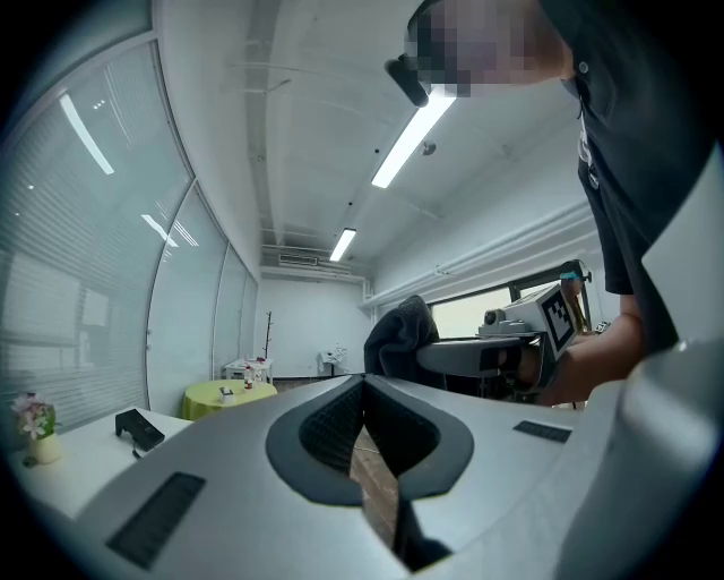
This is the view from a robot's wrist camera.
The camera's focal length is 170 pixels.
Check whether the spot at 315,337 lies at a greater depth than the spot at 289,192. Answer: Yes.
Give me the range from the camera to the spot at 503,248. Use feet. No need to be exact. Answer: 5 feet.
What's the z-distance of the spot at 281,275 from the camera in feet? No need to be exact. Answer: 13 feet.
